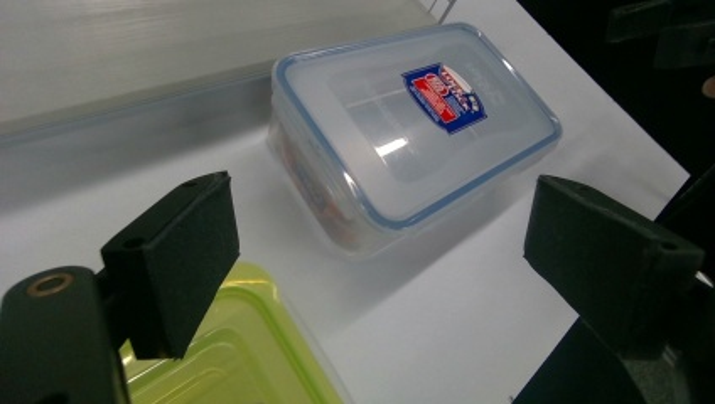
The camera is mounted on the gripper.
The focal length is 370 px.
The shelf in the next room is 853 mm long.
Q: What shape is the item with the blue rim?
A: It is a rectangle with rounded corners.
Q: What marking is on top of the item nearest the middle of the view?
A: It has a blue, red and white label on it.
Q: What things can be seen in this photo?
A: Plastic containers with lids, a white surface, black gripper fingers
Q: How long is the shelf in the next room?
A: 853 mm
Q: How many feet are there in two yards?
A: There are six feet in two yards.
Q: Of the point at (x=665, y=207) and the point at (x=587, y=384), which is a longer way from the camera?
A: Probably the point at (x=665, y=207).
Q: Let me know the depth of the green box near (x=228, y=361).
A: Somewhere near 14.8 cm.
Q: Please compute the straight-line distance between the green box near (x=228, y=361) and the point at (x=26, y=243).
A: That's roughly 12.6 cm.
Q: Depth-wise, which is further back, the point at (x=196, y=145) or the point at (x=26, y=243)?
A: I'd go with the point at (x=196, y=145).
